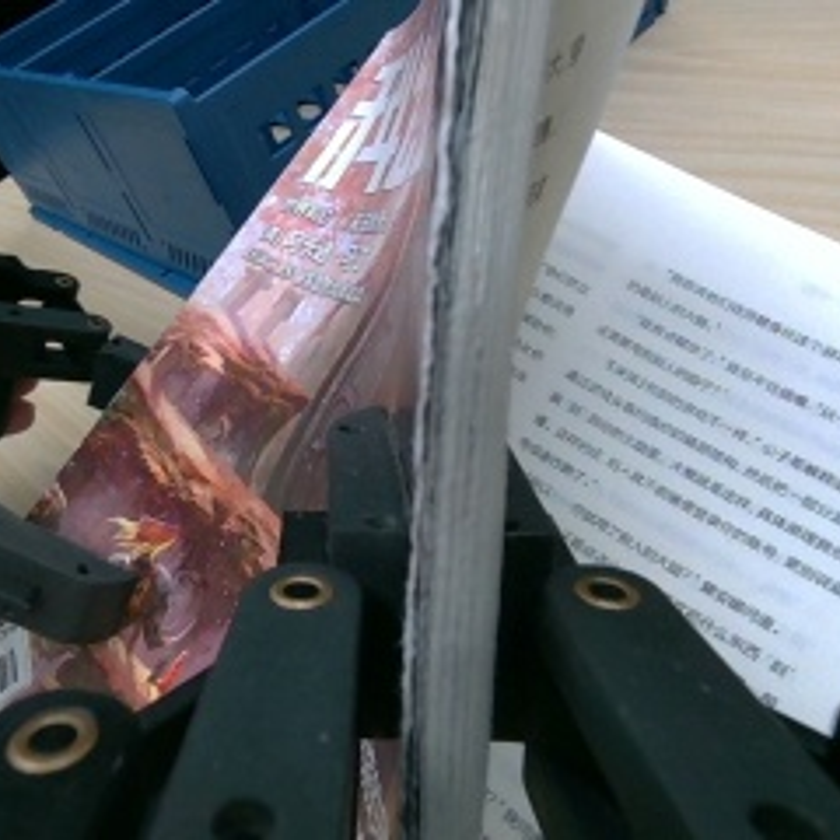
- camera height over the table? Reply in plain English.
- The lens's height over the table is 16.5 centimetres.
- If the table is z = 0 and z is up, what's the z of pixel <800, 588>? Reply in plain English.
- Measured up from the table, pixel <800, 588> is at 0.0 centimetres.
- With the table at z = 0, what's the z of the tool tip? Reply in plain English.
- To bring its tips level with the table, the hand must descend 8.3 centimetres.
